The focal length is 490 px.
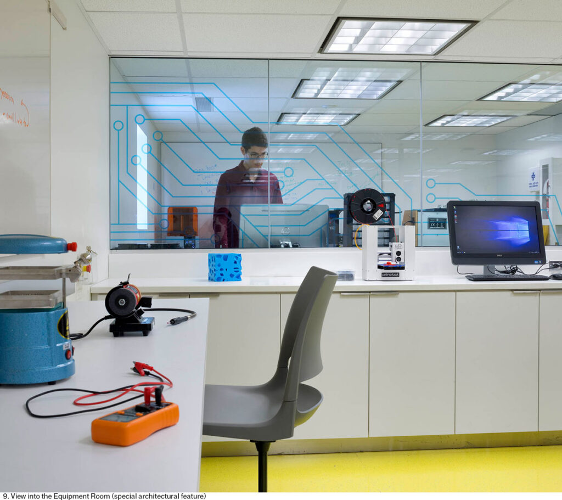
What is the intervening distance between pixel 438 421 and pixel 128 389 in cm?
234

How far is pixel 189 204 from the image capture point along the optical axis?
336 cm

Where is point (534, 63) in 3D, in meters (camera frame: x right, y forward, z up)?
(1.83, 3.54, 1.35)

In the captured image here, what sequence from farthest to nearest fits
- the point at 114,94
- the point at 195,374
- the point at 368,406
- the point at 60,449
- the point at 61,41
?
the point at 114,94 > the point at 368,406 > the point at 61,41 > the point at 195,374 > the point at 60,449

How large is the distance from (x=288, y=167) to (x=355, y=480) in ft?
6.61

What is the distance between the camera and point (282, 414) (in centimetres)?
148

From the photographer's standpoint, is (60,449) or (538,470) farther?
(538,470)

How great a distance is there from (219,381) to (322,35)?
2.15 meters

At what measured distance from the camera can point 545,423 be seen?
2891 millimetres

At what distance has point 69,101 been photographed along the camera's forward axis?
2434 millimetres

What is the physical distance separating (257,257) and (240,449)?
4.00 feet

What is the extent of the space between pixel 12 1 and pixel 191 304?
1.29 m

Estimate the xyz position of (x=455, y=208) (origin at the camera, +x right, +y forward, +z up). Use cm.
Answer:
(114, 319, 27)

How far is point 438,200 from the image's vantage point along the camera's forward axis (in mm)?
3553

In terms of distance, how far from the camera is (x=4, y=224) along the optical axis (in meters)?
1.64

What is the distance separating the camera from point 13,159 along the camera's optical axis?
174cm

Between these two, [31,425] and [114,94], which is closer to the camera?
[31,425]

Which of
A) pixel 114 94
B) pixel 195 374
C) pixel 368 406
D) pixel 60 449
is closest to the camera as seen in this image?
pixel 60 449

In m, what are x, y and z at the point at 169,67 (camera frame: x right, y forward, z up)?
(-0.77, 3.35, 1.25)

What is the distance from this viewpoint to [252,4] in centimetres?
263

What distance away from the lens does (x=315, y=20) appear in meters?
2.79

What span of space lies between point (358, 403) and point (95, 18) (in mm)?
2637
